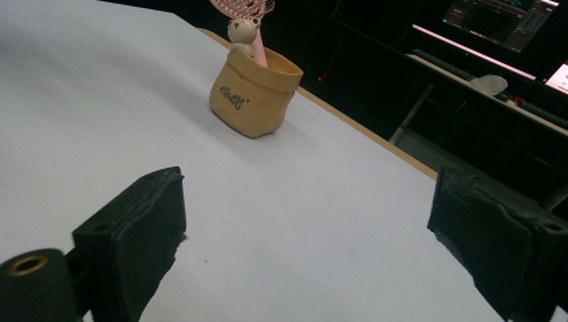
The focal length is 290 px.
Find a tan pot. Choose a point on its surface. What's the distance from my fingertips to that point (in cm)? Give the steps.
Where the fingertips would meet: pixel (306, 177), depth ≈ 11.2 cm
Tan pot: pixel (253, 90), depth ≈ 28.1 cm
Forward = object depth - fingertip depth = 28.1 - 11.2 = 16.9 cm
Right of the fingertips ≈ -3.7 cm
Down from the fingertips ≈ -7.4 cm
Distance = sqrt(forward^2 + right^2 + down^2) = sqrt(16.9^2 + (-3.7)^2 + (-7.4)^2) = 18.8 cm
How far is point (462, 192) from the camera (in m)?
0.080
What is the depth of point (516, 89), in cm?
133.9
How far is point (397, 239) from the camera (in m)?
0.262
